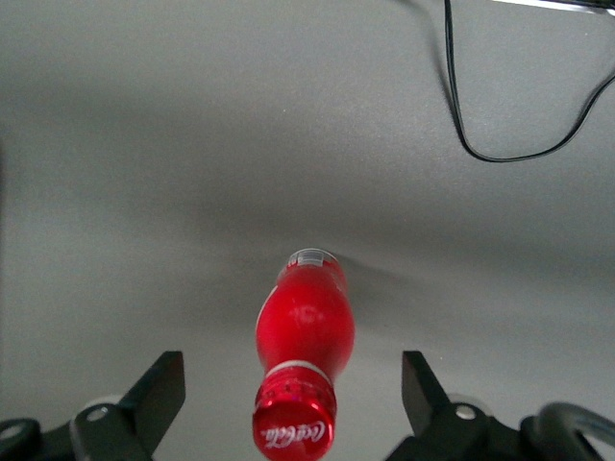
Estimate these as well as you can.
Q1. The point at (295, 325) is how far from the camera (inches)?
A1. 6.2 in

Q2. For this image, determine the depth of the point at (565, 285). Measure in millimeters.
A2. 293 mm

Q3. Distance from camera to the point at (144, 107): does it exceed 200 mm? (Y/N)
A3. Y

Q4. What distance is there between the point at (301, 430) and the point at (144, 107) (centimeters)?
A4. 26.4 cm

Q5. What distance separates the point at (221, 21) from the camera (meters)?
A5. 0.275 m

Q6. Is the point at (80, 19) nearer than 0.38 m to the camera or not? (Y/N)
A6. Y

